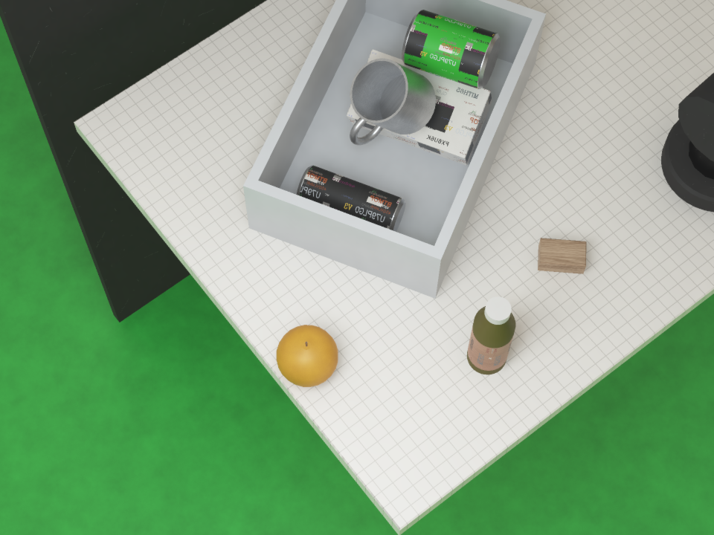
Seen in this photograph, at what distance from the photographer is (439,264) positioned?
1.785 meters

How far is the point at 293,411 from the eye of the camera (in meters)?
2.769

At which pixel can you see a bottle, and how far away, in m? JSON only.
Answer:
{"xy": [491, 336], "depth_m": 1.734}

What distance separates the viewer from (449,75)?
1.874 meters

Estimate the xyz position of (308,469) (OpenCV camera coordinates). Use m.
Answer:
(-0.090, 0.374, 2.723)

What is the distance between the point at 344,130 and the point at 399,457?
18.04 inches

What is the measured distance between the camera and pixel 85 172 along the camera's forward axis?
7.611ft

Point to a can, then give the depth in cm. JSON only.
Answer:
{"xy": [451, 49], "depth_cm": 185.3}

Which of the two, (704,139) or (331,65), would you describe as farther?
(331,65)

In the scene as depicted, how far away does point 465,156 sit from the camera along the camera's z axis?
1899mm

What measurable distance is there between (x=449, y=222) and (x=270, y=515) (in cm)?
106.4

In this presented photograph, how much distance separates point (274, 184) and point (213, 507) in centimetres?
97.2

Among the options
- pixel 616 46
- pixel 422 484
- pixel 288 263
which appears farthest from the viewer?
pixel 616 46

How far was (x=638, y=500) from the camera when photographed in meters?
2.703

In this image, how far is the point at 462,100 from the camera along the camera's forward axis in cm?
190.4

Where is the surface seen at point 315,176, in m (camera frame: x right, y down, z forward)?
(-0.053, -0.117, 1.888)

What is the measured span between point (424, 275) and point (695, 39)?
1.796ft

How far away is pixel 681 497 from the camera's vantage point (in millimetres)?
2706

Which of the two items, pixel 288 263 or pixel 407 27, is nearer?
pixel 288 263
